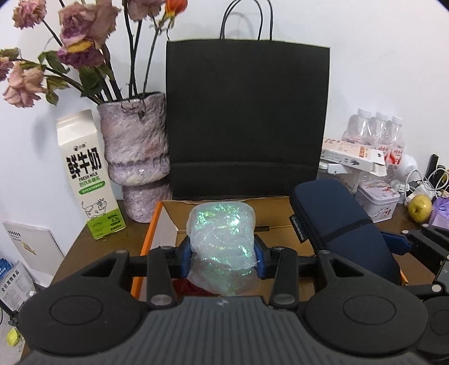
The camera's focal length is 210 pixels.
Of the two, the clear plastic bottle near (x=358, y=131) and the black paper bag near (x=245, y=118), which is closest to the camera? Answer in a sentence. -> Comparing the clear plastic bottle near (x=358, y=131) with the black paper bag near (x=245, y=118), the nearer to the camera is the black paper bag.
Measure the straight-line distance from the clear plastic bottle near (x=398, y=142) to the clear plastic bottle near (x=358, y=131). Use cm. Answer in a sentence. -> The clear plastic bottle near (x=358, y=131) lies at a distance from the clear plastic bottle near (x=398, y=142) of about 14.2 centimeters.
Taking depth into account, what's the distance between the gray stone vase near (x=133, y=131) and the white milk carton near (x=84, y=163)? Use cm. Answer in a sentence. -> The estimated distance from the white milk carton near (x=84, y=163) to the gray stone vase near (x=133, y=131) is 10.0 centimeters.
